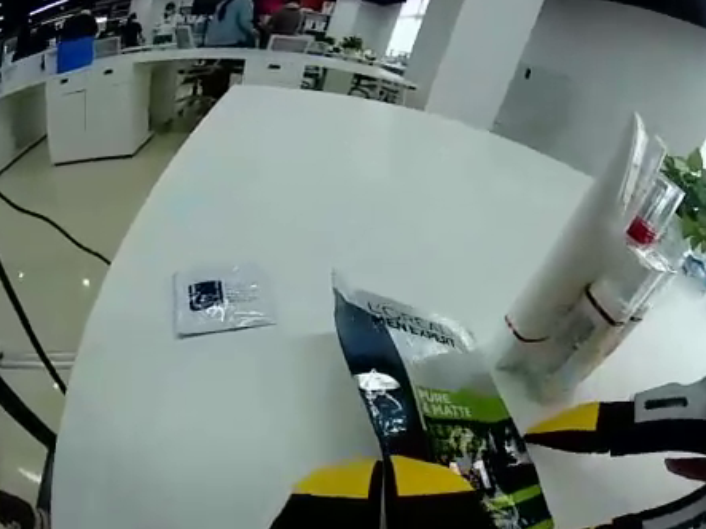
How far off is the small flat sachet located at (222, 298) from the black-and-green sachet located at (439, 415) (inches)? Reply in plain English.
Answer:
5.8 inches
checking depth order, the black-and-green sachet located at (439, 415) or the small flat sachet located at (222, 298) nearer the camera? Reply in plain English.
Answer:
The black-and-green sachet is the nearer one.
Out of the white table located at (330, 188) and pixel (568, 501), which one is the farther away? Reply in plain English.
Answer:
My answer is the white table located at (330, 188).
